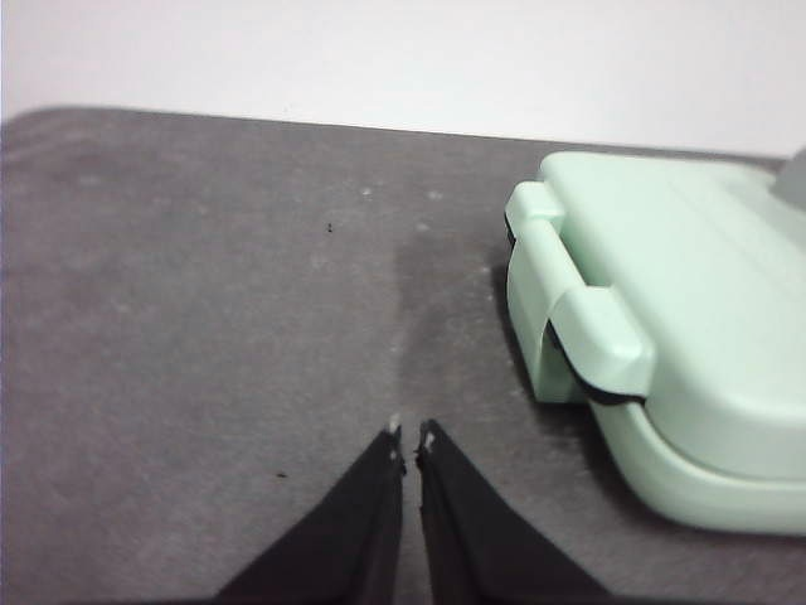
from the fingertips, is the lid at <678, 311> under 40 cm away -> Yes.
